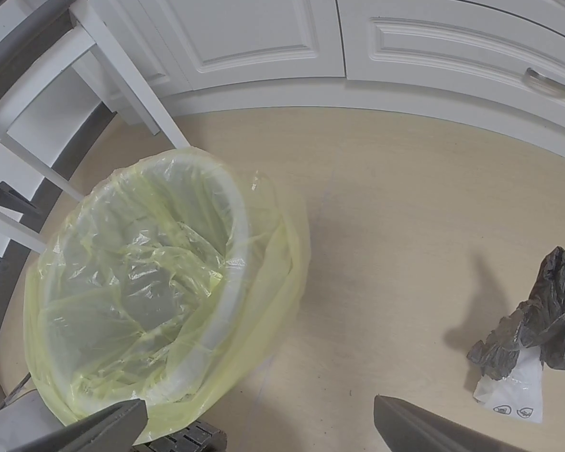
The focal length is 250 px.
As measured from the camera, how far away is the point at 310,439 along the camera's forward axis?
25.5cm

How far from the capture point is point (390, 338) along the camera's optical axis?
311 mm

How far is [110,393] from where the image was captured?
0.11 meters

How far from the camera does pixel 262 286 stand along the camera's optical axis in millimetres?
145

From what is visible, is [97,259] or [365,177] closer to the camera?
[97,259]

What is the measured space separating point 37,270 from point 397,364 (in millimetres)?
444

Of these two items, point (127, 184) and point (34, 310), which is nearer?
point (34, 310)

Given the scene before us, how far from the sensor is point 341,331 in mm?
332

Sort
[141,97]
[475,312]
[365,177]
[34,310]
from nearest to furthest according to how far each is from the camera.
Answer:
[34,310] < [475,312] < [141,97] < [365,177]

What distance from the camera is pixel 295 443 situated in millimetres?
255

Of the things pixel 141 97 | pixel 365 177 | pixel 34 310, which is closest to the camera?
pixel 34 310

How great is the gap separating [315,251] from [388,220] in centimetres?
13.4

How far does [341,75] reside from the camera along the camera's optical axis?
50.2 centimetres

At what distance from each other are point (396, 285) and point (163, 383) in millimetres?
338

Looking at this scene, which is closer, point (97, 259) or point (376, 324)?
point (97, 259)

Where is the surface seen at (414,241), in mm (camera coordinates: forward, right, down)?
(380, 211, 18)

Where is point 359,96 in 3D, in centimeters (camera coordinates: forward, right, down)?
(54.1, 17.4, -29.4)

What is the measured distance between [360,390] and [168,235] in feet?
1.03

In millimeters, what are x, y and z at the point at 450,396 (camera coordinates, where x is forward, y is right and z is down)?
(249, 235, 211)

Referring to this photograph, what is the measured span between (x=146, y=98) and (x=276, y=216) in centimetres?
35.6

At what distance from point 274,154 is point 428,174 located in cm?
31.2

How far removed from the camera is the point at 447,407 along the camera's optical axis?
242 mm

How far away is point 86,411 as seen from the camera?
10.5 cm
